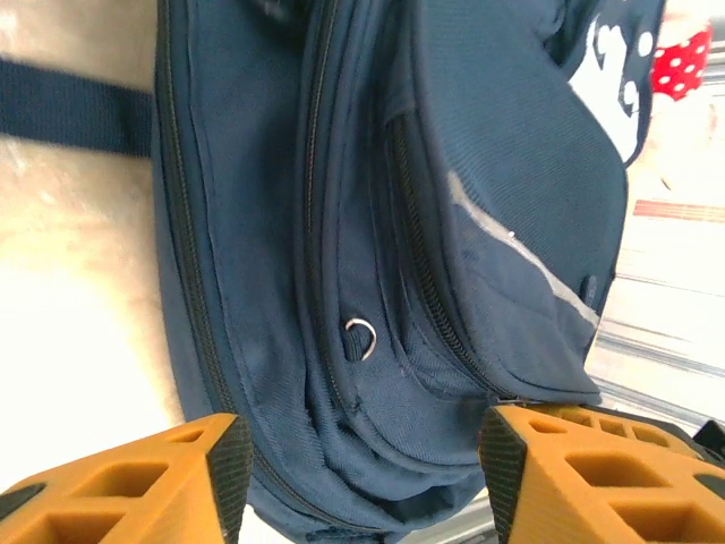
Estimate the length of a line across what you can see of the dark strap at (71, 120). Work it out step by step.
Physical size ≈ 2.4 cm
Edges: (66, 145), (81, 77)
Size in the image = √((81 - 66)² + (145 - 77)²) = 70 px
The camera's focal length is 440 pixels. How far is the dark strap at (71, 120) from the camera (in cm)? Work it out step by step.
Distance from the camera = focal length · physical size / size in the image = 440 · 2.4 / 70 = 15.1 cm
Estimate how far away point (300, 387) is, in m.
0.143
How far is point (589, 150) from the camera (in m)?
0.220
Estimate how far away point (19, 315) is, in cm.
14.8
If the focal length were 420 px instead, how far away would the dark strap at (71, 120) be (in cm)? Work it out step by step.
Distance from the camera = focal length · physical size / size in the image = 420 · 2.4 / 70 = 14.4 cm
